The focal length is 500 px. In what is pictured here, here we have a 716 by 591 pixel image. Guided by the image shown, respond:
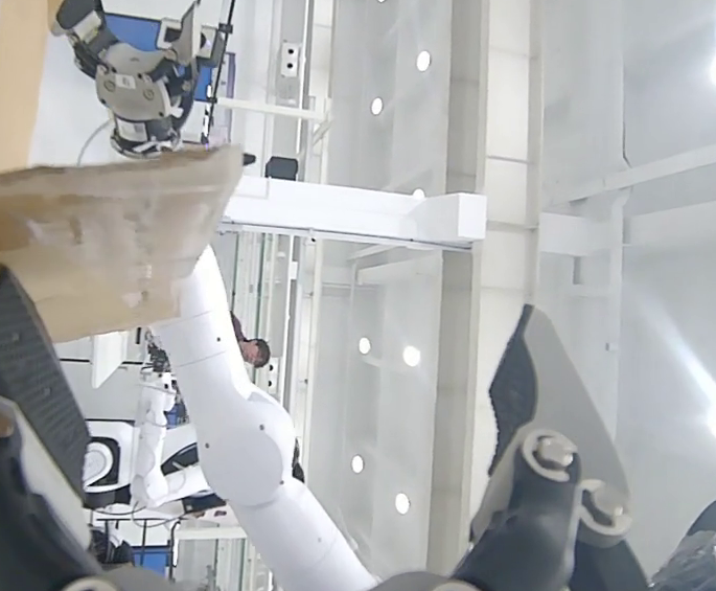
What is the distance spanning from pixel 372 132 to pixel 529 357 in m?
7.355

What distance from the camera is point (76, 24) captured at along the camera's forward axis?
0.394 meters

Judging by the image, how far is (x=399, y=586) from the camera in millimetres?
69

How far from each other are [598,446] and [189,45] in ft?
1.478

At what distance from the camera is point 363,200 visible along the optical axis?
6219 mm

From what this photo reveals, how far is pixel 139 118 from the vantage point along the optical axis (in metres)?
0.442

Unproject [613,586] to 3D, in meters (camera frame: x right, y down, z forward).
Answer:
(0.038, 0.044, 0.081)

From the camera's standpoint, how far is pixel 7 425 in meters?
0.074

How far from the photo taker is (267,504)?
57.4cm

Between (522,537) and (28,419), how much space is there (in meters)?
0.082

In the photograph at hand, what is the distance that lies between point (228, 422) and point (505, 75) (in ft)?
20.815

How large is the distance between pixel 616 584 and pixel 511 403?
3.6cm

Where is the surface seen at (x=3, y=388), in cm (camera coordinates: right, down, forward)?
(-6.2, 1.7, 7.8)

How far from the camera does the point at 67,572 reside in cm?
6.5

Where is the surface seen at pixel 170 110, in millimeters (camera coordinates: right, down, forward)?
(-174, -176, 446)

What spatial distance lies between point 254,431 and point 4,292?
50.9 centimetres

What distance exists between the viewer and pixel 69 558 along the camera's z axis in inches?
2.64

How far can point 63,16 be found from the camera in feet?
1.251
